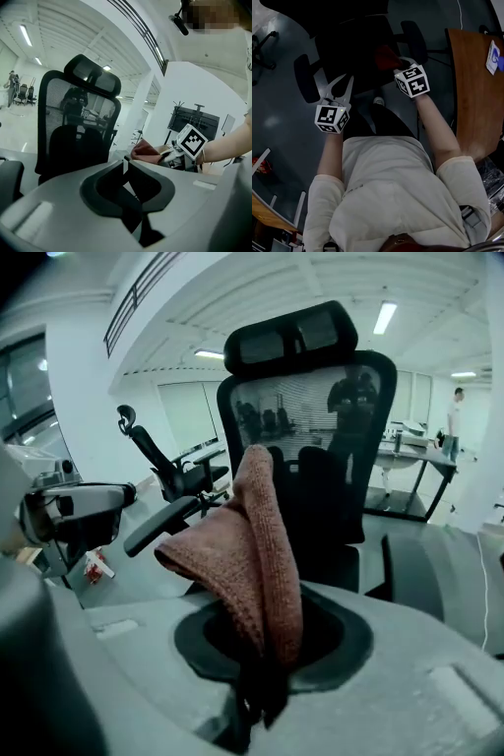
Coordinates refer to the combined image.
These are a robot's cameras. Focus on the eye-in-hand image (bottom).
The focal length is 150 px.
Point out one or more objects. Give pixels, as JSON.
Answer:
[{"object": "bystander", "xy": [456, 413]}]

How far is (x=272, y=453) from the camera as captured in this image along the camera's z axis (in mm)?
427

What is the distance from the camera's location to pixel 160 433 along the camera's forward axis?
3.395 metres

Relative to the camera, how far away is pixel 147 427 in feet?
10.120

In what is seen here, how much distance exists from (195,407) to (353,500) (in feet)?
16.997

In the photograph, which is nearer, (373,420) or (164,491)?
(373,420)

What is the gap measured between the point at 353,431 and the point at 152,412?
173.47 inches

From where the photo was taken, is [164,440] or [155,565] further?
[164,440]

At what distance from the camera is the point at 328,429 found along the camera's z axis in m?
0.314

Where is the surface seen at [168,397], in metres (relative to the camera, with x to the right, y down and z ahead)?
(-2.326, -2.790, 3.308)

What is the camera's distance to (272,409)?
1.236 ft

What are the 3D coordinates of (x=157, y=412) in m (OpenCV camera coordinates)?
(-2.427, -2.246, 3.199)

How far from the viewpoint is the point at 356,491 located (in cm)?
32.0

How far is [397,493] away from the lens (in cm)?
105.9

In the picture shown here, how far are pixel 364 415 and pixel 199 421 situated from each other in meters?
5.107

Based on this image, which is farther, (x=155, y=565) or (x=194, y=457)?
(x=194, y=457)

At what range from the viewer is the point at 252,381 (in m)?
0.375

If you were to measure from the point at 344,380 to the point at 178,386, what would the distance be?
4.966 m
